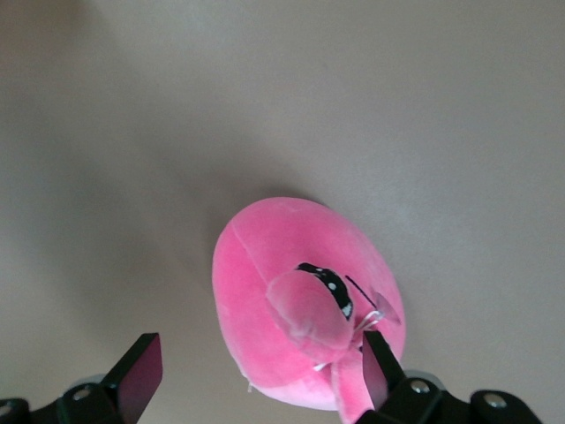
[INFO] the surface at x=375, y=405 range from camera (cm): 13
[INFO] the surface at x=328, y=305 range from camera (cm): 18
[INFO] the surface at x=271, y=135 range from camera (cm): 35
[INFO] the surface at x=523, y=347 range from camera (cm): 34
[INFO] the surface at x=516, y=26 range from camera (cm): 32
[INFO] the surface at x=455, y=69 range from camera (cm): 33
